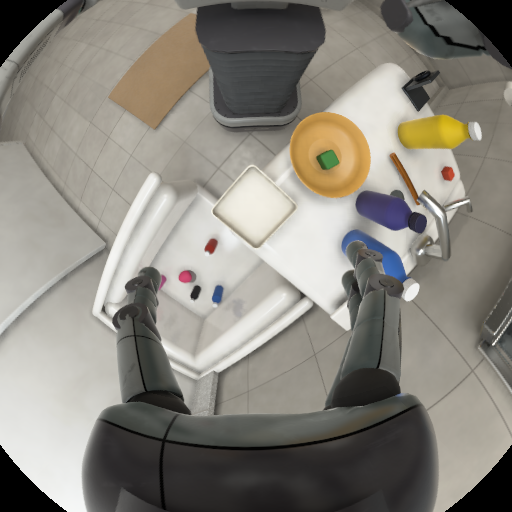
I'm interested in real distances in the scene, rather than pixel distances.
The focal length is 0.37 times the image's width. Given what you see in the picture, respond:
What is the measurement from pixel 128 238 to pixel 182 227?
18.70 inches

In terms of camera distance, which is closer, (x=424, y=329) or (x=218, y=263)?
(x=424, y=329)

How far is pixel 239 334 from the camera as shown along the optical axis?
3.142 ft

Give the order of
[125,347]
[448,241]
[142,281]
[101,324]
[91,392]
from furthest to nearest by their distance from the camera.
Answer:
[101,324] → [91,392] → [448,241] → [142,281] → [125,347]

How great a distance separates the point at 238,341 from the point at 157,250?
0.773m

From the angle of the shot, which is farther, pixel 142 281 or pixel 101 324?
pixel 101 324

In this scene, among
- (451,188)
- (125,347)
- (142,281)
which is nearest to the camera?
(125,347)

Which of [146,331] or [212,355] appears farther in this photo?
[212,355]

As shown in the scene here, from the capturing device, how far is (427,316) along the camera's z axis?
0.380 meters

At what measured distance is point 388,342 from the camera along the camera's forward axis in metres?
0.043

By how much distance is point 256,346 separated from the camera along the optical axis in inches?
36.40

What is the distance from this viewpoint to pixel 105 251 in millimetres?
1259

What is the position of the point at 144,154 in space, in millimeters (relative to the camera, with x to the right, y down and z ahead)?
(-762, -694, 1029)

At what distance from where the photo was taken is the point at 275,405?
597 millimetres

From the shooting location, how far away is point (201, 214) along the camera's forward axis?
3.683ft

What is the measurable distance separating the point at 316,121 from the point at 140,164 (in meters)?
1.248

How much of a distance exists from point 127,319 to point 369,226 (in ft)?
1.603

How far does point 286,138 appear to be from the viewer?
3.394 ft

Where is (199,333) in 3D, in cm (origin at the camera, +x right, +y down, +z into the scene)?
(-41.9, 57.4, 130.0)

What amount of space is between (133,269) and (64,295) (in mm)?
584

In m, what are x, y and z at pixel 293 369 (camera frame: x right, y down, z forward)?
(0.153, 0.463, 0.677)

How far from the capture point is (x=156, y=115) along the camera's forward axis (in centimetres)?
90.5

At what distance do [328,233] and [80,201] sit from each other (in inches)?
73.19
